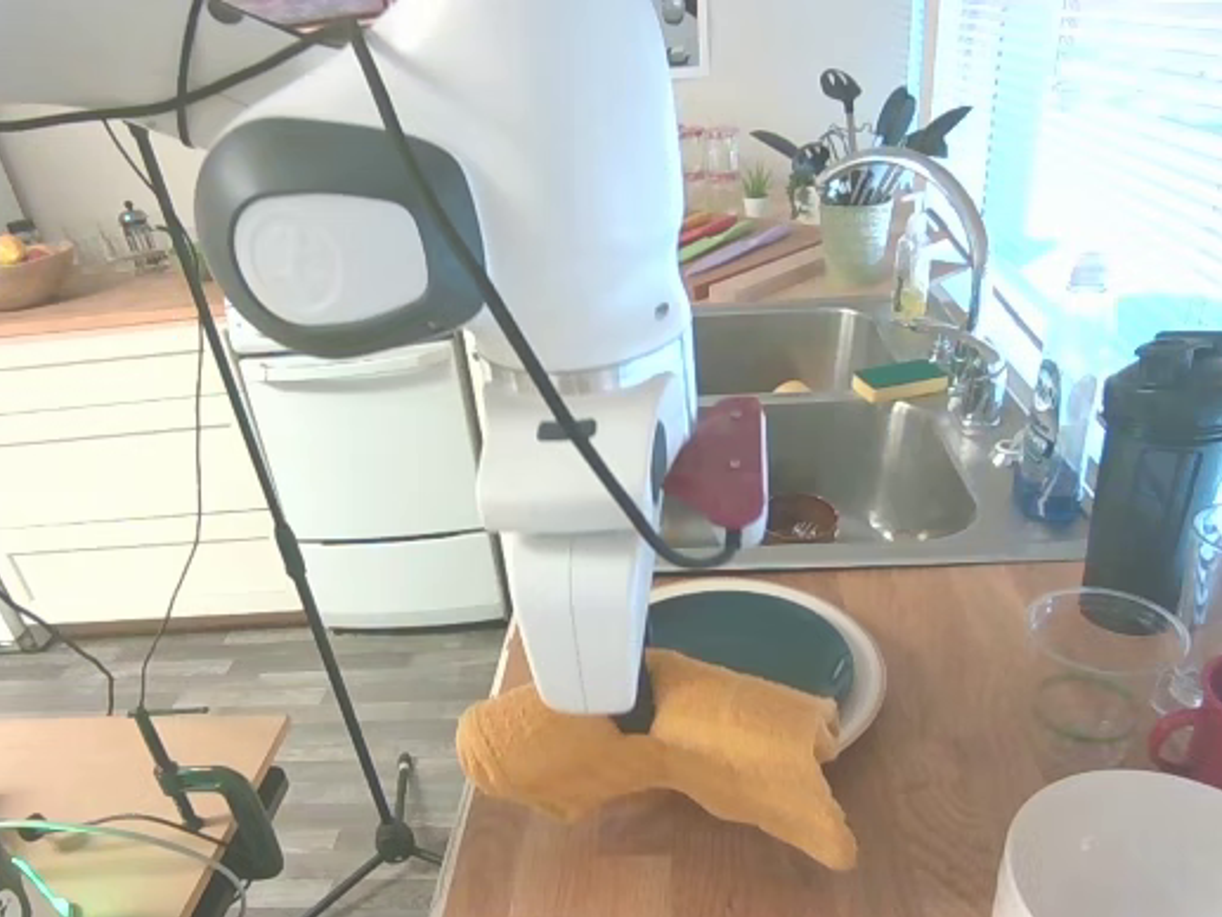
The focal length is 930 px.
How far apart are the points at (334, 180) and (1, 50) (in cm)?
18.9
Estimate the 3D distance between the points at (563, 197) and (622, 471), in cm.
9.3
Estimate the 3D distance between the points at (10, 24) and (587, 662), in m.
0.342
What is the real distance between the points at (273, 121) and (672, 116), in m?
0.134
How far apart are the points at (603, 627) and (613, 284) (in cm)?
12.3
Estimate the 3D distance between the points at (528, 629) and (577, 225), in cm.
14.4
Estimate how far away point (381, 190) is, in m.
0.300
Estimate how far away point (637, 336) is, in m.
0.341
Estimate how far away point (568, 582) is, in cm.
33.8
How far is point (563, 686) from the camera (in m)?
0.359
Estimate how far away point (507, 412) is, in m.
0.356
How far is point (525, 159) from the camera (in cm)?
30.2
